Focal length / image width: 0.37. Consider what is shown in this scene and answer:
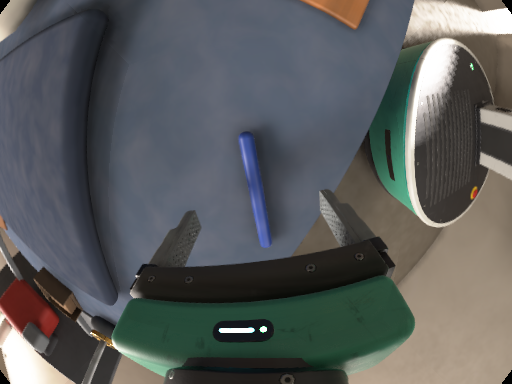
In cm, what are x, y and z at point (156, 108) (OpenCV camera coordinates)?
(-10.0, -8.4, 15.7)

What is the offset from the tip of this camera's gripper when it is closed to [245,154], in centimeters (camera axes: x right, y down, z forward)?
(-1.1, -4.9, 0.0)

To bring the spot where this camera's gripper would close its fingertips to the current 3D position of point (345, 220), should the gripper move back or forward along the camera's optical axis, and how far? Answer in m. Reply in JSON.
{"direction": "back", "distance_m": 0.055}

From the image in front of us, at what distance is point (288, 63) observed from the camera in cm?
14.2

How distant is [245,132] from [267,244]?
0.399 ft

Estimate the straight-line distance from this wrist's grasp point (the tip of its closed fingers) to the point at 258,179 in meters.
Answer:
0.030

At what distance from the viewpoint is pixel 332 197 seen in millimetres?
138

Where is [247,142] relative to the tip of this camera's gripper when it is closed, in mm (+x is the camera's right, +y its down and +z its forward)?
(-9, -59, -5)

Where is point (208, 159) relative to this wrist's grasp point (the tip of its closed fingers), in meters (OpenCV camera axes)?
(-0.048, -0.048, 0.015)

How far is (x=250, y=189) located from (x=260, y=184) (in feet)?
0.035

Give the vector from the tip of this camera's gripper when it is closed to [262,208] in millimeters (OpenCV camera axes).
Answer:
(5, 0, 22)

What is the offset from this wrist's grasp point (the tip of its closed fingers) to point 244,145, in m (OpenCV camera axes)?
(-0.011, -0.057, -0.004)

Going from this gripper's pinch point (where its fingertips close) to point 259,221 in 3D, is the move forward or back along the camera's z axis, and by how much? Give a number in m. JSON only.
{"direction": "forward", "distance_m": 0.028}

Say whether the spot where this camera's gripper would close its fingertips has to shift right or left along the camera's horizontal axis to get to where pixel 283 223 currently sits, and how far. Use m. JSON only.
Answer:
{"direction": "right", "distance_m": 0.030}

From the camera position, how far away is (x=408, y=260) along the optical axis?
806mm

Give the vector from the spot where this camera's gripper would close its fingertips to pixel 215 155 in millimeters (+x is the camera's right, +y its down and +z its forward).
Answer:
(-41, -52, 14)

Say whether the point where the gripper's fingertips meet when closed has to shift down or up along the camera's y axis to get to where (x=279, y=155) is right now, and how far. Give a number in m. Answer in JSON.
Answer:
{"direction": "up", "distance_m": 0.051}

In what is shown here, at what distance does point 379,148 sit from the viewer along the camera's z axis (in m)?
0.422

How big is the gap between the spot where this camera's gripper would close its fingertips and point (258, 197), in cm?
2.0
